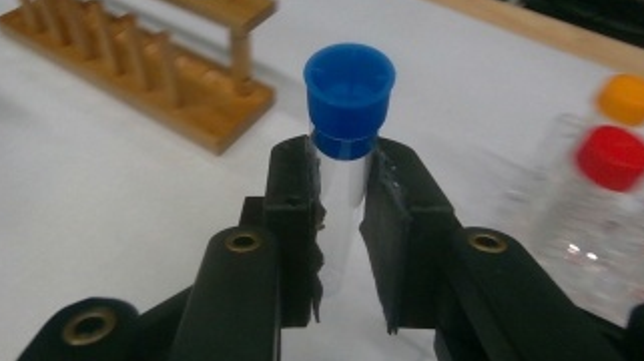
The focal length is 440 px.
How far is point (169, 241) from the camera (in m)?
0.247
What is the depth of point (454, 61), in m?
0.381
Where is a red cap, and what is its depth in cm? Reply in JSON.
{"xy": [614, 157], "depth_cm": 13.4}
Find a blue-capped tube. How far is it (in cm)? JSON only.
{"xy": [348, 75], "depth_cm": 7.3}
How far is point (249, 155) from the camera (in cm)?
29.4
